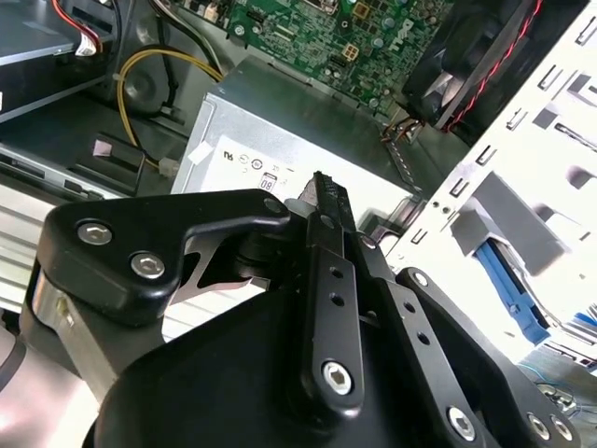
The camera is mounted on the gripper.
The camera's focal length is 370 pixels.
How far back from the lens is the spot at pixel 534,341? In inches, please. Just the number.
11.0
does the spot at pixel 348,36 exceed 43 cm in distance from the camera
no
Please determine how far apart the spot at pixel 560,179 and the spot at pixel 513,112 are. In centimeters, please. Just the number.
25.0
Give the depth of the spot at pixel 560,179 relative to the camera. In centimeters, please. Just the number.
37.1
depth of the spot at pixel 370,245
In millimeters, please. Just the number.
121
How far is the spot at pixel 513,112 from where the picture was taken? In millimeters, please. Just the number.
180
